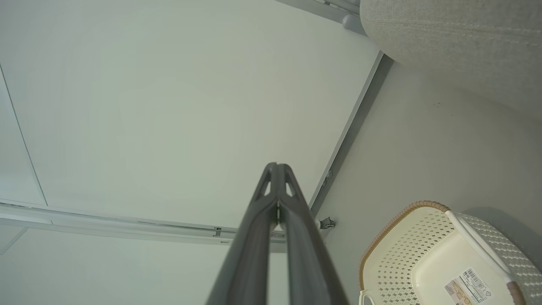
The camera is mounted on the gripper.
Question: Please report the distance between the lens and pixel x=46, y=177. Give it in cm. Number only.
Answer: 79.5

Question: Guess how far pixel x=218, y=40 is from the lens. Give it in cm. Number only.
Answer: 62.2

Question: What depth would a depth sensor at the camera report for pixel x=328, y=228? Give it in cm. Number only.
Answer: 93.5

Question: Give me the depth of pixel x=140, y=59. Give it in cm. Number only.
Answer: 62.6

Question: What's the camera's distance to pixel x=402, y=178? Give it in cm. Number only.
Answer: 59.6

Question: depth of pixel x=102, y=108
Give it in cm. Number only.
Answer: 68.3

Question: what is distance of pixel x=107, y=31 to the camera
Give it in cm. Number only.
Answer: 57.9

